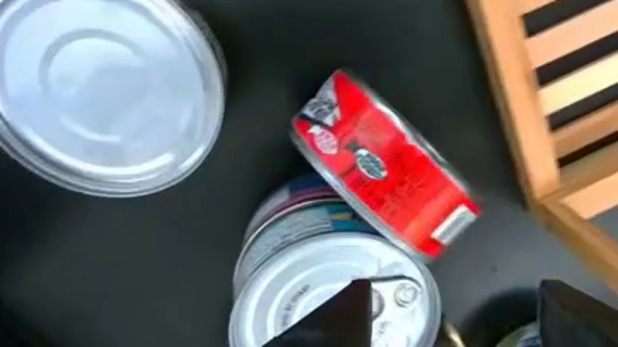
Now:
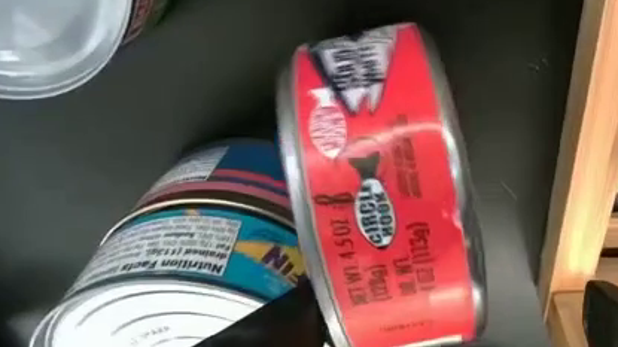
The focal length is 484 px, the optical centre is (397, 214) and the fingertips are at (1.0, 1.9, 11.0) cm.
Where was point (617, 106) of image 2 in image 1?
[517, 59]
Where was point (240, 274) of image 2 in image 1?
[343, 226]
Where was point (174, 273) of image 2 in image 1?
[307, 235]
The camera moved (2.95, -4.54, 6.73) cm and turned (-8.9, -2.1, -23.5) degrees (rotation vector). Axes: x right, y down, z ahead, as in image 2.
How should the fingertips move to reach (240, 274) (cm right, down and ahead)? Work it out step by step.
In image 1: (343, 226)
Lens distortion: small
Without the rotation = (343, 226) rotated by (8.9, 2.1, 23.5) degrees = (375, 133)
Parallax in y = 133 - 274 = -141 px
Pixels from centre = 133 - 214 = -81 px
Depth = (focal length * move down - pixels from centre * move ahead) / parallax = (484 * (-4.54) - (-81) * 6.73) / (-141) = (-2197.36 - (-545.13)) / (-141) = -1652.23 / (-141) = 11.7 cm
Right of the camera = (x - centre x) * depth / focal length = (240 - 397) * 11.7 / 484 = -3.8 cm
Down from the camera = (y - centre y) * depth / focal length = (274 - 214) * 11.7 / 484 = 1.5 cm
From the fingertips = (right, down, depth) - fingertips = (-3.8, 1.5, 11.7) - (1.0, 1.9, 11.0) = (-4.8, -0.4, 0.7) cm
Would closing now pinch that exact spot? maybe
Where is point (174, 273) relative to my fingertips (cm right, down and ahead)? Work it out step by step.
In image 1: (307, 235)
Lens distortion: small
Without the rotation = (307, 235) rotated by (8.9, 2.1, 23.5) degrees = (338, 127)
Parallax in x = 338 - 174 = 164 px
Pixels from centre = 338 - 397 = -59 px
Depth = (focal length * move right - pixels from centre * move ahead) / parallax = (484 * 2.95 - (-59) * 6.73) / 164 = (1427.8 - (-397.07)) / 164 = 1824.87 / 164 = 11.1 cm
Right of the camera = (x - centre x) * depth / focal length = (174 - 397) * 11.1 / 484 = -5.1 cm
Down from the camera = (y - centre y) * depth / focal length = (273 - 214) * 11.1 / 484 = 1.4 cm
From the fingertips = (right, down, depth) - fingertips = (-5.1, 1.4, 11.1) - (1.0, 1.9, 11.0) = (-6.1, -0.5, 0.1) cm
Would closing now pinch that exact spot? no
